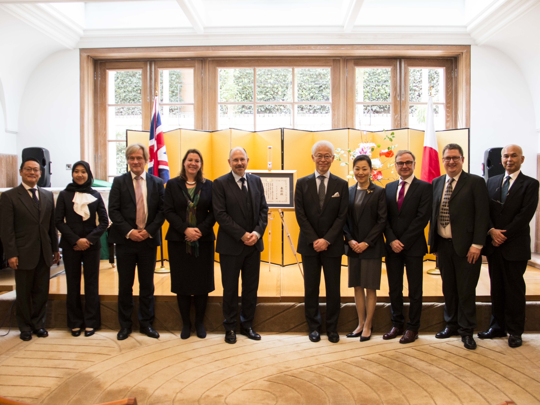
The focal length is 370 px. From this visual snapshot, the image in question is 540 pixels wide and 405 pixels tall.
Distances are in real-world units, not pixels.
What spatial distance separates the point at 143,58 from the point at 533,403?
6857 millimetres

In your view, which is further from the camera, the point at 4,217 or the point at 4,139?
the point at 4,139

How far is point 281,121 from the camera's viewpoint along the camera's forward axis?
652 cm

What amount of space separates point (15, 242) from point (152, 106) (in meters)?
3.94

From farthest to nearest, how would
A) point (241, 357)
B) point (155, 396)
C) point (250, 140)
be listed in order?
point (250, 140) → point (241, 357) → point (155, 396)

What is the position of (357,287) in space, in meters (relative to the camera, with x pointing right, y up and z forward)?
(0.77, -0.75, 3.26)

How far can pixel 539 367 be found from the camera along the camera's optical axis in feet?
9.15

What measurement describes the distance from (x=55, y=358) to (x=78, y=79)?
501 cm

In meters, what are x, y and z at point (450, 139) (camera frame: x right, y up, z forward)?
(2.61, 0.91, 5.34)

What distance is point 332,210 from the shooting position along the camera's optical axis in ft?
10.5

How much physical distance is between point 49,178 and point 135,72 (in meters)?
2.35

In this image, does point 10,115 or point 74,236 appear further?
point 10,115

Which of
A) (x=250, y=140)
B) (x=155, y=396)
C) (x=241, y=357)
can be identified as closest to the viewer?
(x=155, y=396)

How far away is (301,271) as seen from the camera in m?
4.64

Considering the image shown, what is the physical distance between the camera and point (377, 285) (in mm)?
3137

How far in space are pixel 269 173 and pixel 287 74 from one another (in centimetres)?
283

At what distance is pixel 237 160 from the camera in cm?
319

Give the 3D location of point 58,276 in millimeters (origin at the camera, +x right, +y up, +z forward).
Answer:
(-2616, -916, 4554)

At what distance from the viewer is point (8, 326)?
360cm

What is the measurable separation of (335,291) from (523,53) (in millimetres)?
5271

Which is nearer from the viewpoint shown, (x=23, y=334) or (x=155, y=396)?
(x=155, y=396)

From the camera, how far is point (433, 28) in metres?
6.04

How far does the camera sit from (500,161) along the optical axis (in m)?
5.38
